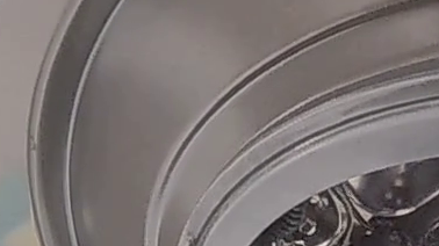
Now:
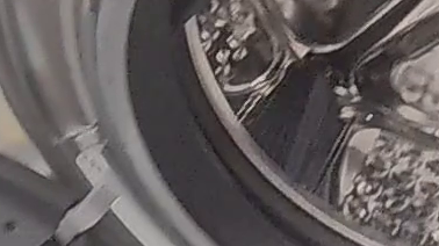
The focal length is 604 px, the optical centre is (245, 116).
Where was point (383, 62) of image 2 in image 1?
out of view
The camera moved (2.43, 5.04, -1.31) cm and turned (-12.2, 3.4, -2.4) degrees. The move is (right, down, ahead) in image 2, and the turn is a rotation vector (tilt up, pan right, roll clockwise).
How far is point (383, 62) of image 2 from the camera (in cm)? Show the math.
Match in image 1: out of view, so can't triangulate
Depth ≈ 58.5 cm
